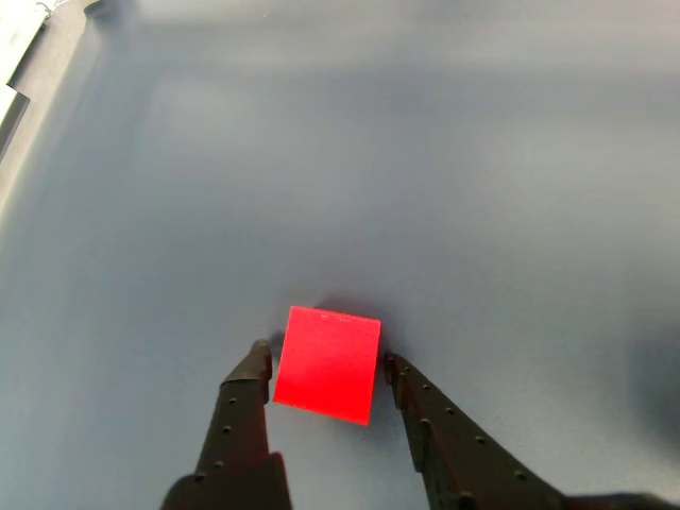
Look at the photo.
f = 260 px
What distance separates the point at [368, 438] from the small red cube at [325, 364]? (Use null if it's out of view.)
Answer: approx. 47 mm
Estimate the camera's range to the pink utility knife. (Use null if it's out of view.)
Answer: null
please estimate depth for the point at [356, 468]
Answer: approx. 120 mm
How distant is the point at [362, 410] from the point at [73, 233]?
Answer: approx. 193 mm
